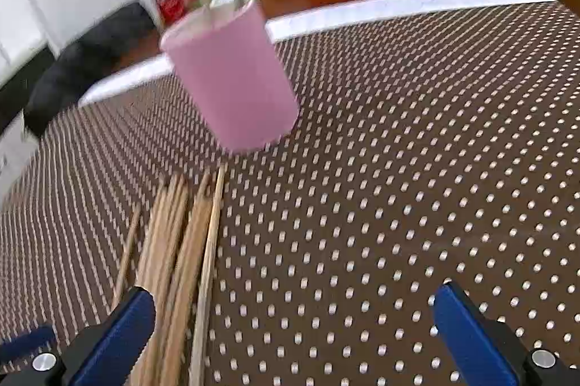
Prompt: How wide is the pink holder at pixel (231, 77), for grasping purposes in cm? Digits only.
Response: 7.5

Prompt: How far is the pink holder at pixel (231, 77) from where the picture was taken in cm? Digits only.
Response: 24.2

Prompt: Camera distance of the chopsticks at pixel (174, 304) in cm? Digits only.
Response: 20.7

